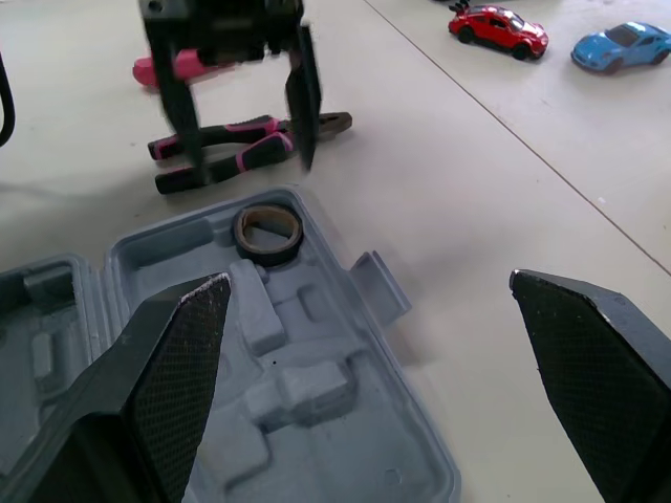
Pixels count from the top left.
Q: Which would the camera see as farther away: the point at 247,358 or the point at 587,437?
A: the point at 247,358
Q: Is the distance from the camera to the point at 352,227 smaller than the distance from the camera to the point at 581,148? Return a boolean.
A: true
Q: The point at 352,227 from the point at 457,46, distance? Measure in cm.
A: 26.1 cm
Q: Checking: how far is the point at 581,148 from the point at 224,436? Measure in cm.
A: 31.6 cm
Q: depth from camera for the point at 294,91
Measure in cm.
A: 22.3 cm
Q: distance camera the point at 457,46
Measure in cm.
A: 40.9 cm
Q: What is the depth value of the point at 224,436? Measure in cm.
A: 18.6 cm
